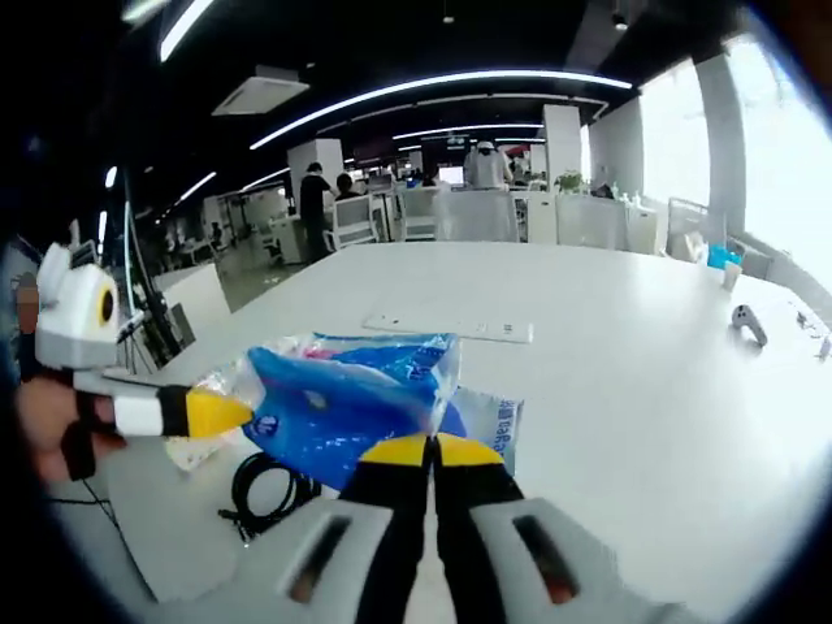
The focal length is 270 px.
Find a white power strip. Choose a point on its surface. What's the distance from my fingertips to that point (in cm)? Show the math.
Where the fingertips would meet: pixel (450, 427), depth ≈ 12.8 cm
White power strip: pixel (481, 330), depth ≈ 44.2 cm
Ahead = object depth - fingertip depth = 44.2 - 12.8 = 31.4 cm
Right of the fingertips ≈ 7.8 cm
Down from the fingertips ≈ -3.1 cm
Straight-line distance = √(ahead² + right² + down²) = √(31.4² + 7.8² + (-3.1)²) = 32.5 cm
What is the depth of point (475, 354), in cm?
39.2
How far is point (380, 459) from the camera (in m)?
0.09
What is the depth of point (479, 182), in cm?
234.2
